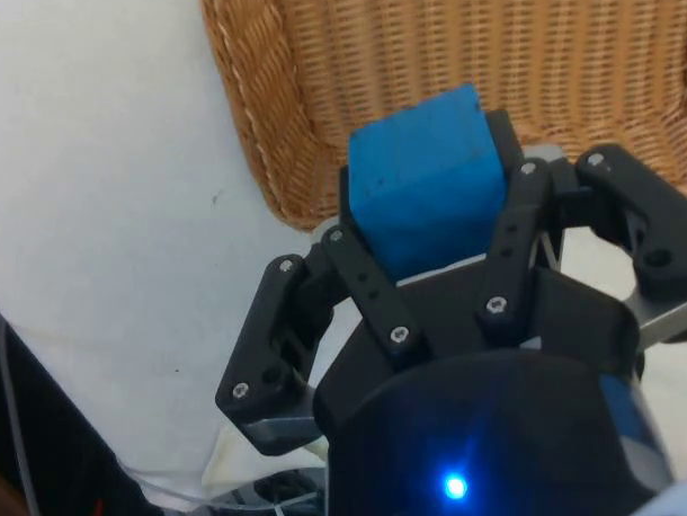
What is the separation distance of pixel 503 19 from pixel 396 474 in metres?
0.35

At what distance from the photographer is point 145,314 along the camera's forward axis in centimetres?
60.1

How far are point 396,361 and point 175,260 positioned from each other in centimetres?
44.6

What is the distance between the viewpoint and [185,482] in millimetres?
772

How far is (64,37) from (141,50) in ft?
0.16

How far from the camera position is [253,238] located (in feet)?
1.76

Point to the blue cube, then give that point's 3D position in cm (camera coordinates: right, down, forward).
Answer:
(427, 194), at (2.2, -1.7, 18.0)

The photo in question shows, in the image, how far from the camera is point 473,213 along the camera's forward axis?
18.2 centimetres

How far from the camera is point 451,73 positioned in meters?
0.43

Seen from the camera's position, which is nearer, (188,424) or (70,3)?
(70,3)

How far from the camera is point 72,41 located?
0.44 meters

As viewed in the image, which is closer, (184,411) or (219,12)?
(219,12)

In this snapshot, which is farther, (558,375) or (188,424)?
(188,424)

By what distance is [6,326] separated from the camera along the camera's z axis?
64.9 cm

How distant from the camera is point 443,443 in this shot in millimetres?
111

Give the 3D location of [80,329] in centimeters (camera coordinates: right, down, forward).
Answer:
(-23.5, 6.4, 61.6)

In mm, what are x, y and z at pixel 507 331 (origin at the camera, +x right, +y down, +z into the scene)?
(32, 14, 131)

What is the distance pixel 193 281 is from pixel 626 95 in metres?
0.35
